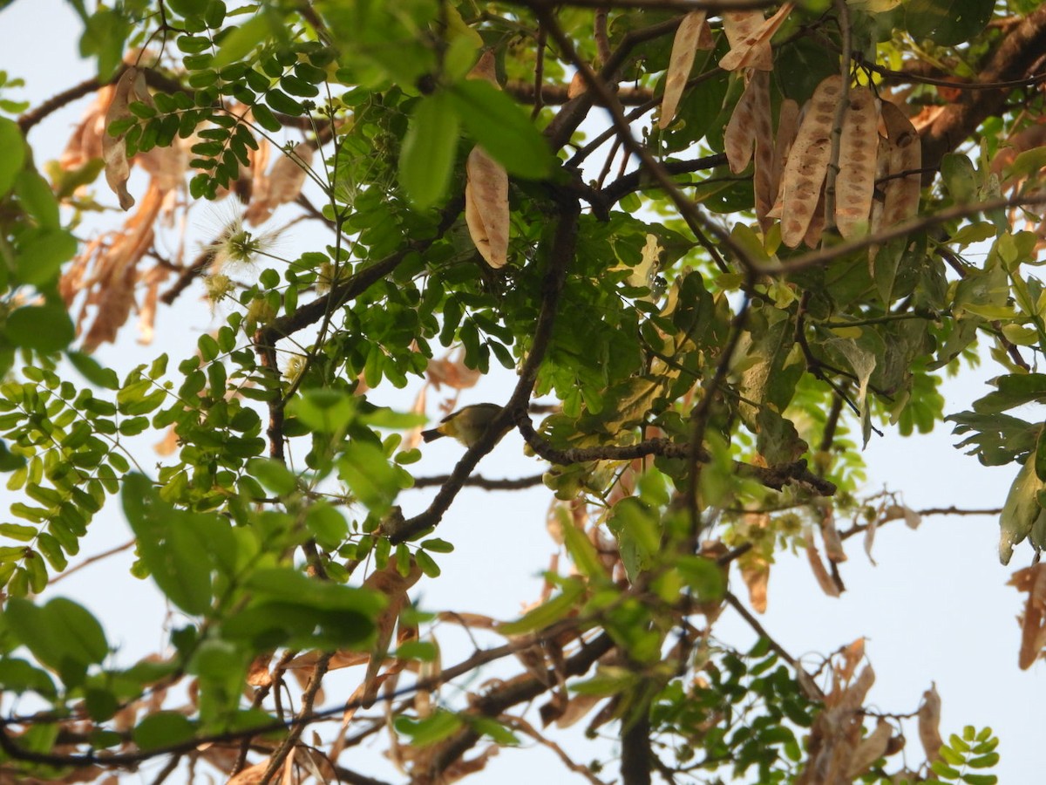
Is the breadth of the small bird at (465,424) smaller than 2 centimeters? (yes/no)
no
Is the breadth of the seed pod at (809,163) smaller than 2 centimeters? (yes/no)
no
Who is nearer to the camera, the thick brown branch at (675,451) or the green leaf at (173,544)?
the green leaf
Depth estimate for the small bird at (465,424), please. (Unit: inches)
73.0 inches
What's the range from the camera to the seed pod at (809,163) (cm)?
151.4 centimeters
